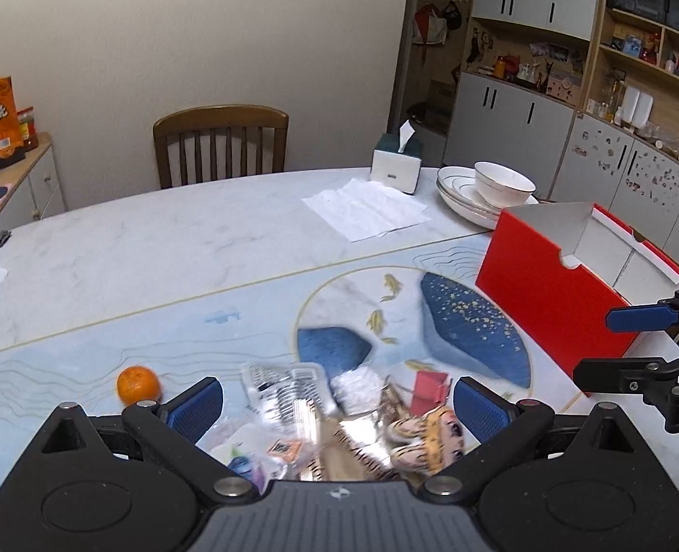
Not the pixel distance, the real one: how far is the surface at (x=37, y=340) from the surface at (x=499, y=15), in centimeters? I get 283.0 cm.
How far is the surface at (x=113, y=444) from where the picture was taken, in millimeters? Depth: 72 mm.
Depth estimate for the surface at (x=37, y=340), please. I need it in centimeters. I'd estimate 27.8 cm.
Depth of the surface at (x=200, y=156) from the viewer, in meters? Maybe 1.139 m.
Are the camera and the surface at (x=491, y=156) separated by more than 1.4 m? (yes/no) Yes.
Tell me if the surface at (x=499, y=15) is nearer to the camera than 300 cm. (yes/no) Yes.
